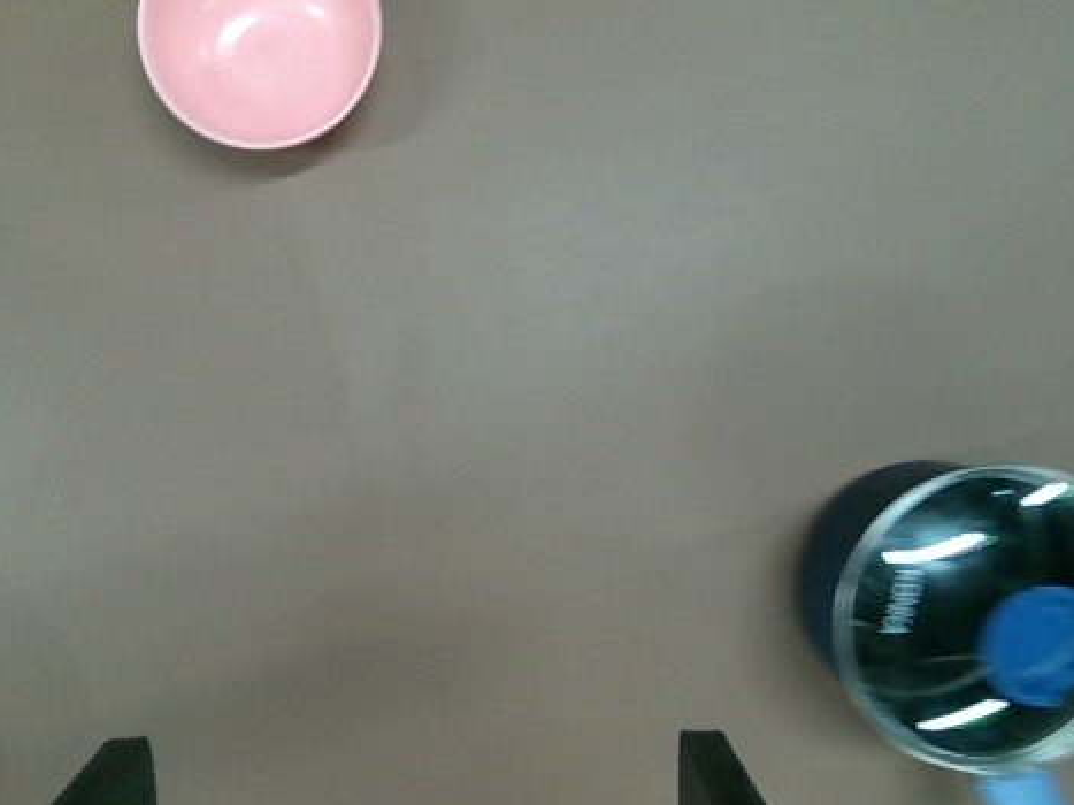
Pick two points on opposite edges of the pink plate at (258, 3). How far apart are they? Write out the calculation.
Real span ≈ 13.4 cm
Edge pixels: (139, 26), (380, 26)
Apparent span = 380 - 139 = 241 px
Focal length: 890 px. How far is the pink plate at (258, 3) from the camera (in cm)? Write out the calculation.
Distance = focal length · real span / apparent span = 890 · 13.4 / 241 = 49.5 cm
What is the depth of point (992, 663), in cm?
44.1
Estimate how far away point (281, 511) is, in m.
0.56
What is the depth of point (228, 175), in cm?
54.7
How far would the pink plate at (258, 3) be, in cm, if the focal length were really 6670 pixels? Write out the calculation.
Distance = focal length · real span / apparent span = 6670 · 13.4 / 241 = 370.9 cm
